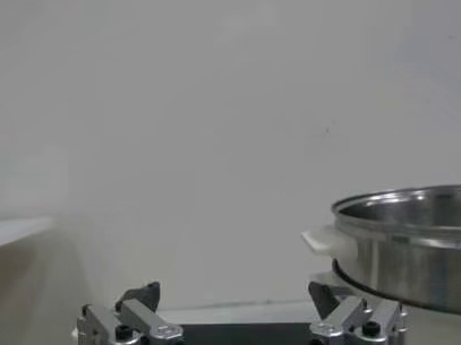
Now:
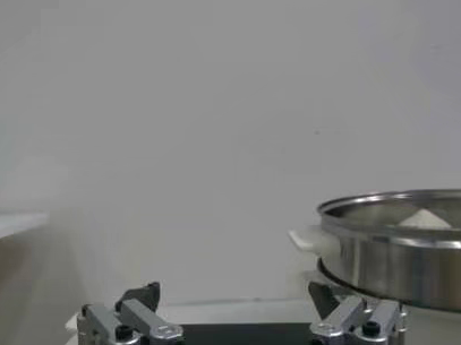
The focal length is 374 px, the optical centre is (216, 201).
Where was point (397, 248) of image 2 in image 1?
[418, 249]
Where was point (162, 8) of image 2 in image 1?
[164, 5]
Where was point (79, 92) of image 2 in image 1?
[82, 93]
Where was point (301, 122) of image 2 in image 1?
[310, 119]
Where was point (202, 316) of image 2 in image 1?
[211, 319]
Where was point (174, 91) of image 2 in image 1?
[179, 90]
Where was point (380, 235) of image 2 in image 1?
[399, 236]
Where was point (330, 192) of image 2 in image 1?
[340, 191]
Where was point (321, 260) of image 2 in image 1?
[336, 263]
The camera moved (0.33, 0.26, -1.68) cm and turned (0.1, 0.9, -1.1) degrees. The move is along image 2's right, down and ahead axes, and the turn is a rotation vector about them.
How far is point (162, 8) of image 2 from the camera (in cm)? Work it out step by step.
In image 1: (164, 5)
Lens distortion: small
Without the rotation = (164, 5) rotated by (-0.1, -0.9, 1.1) degrees = (162, 4)
Disparity in y = 4 − 8 = -4 px, too small to triangulate
Depth ≈ 68.5 cm
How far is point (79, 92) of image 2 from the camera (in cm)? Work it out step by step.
In image 1: (82, 93)
Lens distortion: small
Without the rotation = (82, 93) rotated by (-0.1, -0.9, 1.1) degrees = (78, 90)
Disparity in y = 90 − 92 = -2 px, too small to triangulate
Depth ≈ 71.8 cm
